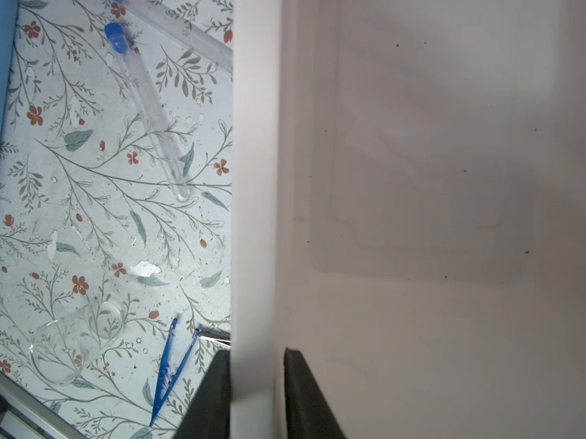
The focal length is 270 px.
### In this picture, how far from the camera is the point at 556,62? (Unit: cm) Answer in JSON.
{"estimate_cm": 23.2}

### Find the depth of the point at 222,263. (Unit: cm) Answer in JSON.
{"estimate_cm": 25.0}

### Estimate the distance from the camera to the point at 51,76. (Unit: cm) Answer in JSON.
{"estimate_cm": 23.1}

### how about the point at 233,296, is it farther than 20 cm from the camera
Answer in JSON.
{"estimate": false}

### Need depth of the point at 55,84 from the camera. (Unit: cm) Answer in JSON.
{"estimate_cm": 23.2}

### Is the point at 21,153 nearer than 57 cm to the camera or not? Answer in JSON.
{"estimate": true}

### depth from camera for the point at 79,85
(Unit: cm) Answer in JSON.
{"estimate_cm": 23.2}

